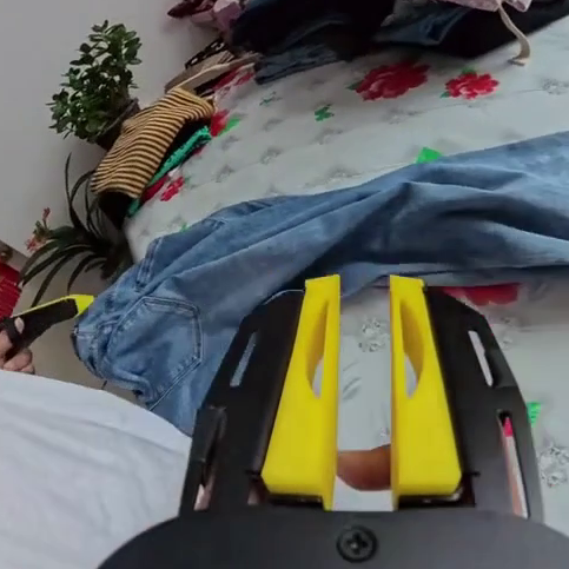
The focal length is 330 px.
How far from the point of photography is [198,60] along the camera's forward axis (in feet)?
4.413

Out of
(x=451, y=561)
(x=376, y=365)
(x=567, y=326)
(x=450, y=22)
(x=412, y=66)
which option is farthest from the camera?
(x=412, y=66)

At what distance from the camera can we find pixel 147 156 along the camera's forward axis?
84.9cm

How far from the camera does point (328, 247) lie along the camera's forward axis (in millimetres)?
387

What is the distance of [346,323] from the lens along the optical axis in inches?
14.49

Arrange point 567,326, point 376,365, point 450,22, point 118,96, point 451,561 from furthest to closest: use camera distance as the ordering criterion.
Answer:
point 118,96 > point 450,22 > point 376,365 > point 567,326 > point 451,561

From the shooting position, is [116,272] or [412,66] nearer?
[412,66]

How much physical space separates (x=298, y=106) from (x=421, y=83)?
299 mm

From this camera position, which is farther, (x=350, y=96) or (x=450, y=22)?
(x=350, y=96)

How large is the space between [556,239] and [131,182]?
939mm

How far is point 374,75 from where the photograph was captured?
0.620m

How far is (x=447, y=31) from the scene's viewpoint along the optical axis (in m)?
0.434

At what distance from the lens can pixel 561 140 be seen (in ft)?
0.970

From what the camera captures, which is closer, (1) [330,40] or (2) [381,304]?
(2) [381,304]

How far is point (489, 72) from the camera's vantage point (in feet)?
1.436

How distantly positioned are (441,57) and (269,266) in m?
0.558

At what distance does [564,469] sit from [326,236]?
13.44 inches

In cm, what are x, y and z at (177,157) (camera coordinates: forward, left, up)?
(89.5, 31.3, 35.6)

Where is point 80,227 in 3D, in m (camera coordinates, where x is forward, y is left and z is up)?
(1.525, 1.037, 0.278)

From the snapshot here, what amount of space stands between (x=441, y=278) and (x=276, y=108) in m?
0.666

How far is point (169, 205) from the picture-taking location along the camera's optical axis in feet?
2.754

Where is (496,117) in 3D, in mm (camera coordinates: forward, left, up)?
(386, -302, 252)

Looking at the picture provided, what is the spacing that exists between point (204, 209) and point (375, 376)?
542 mm
